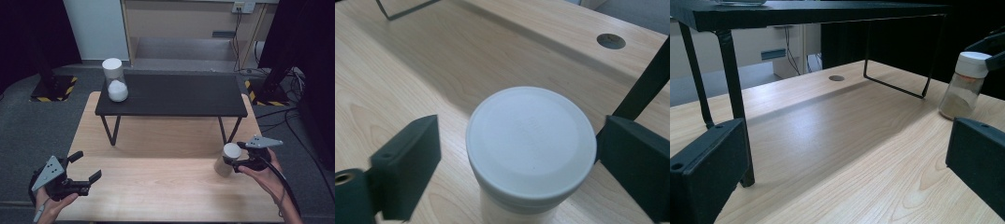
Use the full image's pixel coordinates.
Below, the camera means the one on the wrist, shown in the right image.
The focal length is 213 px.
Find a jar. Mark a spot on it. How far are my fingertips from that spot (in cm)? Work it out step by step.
Where the fingertips would meet: at (841, 126), depth ≈ 11.4 cm
Jar: at (966, 85), depth ≈ 52.3 cm
Ahead = object depth − fingertip depth = 52.3 − 11.4 = 40.9 cm
Right of the fingertips ≈ 34.5 cm
Down from the fingertips ≈ -7.5 cm
Distance = √(ahead² + right² + down²) = √(40.9² + 34.5² + (-7.5)²) = 54.0 cm
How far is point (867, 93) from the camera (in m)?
0.732
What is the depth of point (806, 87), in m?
0.761
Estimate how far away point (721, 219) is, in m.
0.304
